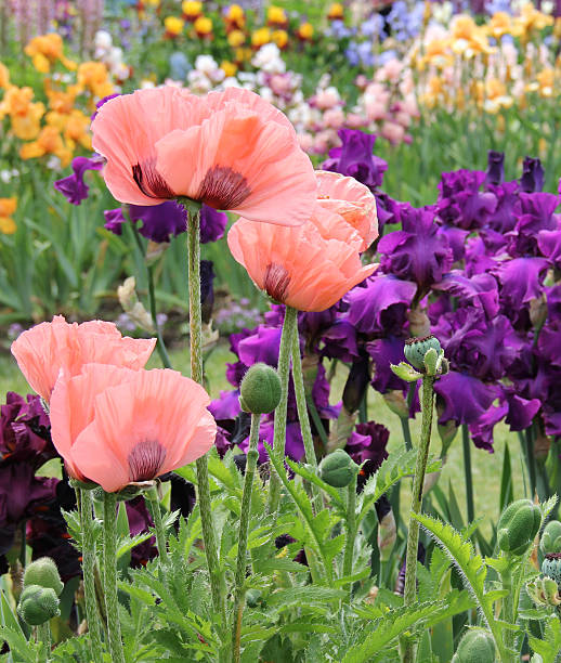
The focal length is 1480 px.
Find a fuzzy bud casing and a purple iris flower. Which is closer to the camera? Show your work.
Fuzzy bud casing: at (518, 527), depth ≈ 79.0 cm
Purple iris flower: at (416, 249), depth ≈ 128.4 cm
Compare the depths: 79.0 < 128.4
Closer: fuzzy bud casing
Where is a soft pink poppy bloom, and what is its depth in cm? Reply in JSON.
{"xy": [205, 154], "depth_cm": 78.6}
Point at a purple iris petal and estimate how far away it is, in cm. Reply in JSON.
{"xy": [380, 303], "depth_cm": 123.3}
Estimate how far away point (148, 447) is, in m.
0.75
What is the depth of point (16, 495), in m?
1.11
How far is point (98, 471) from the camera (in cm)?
73.4
